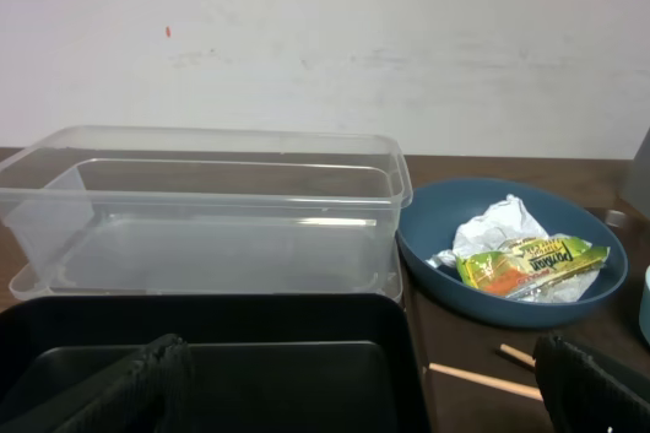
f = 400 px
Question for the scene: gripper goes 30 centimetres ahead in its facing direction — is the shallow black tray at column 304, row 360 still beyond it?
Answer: no
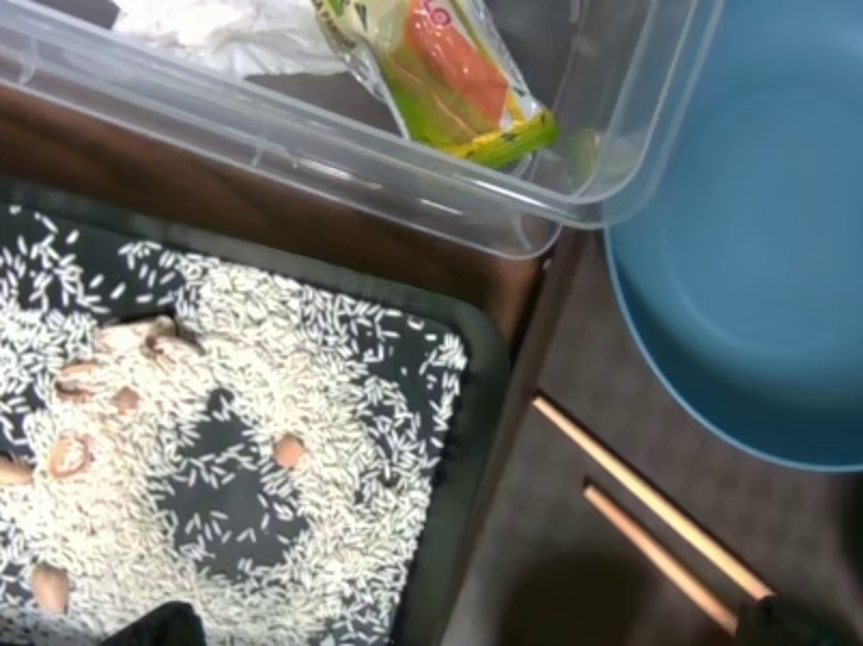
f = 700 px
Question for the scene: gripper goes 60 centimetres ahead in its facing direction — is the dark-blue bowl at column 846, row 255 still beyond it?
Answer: no
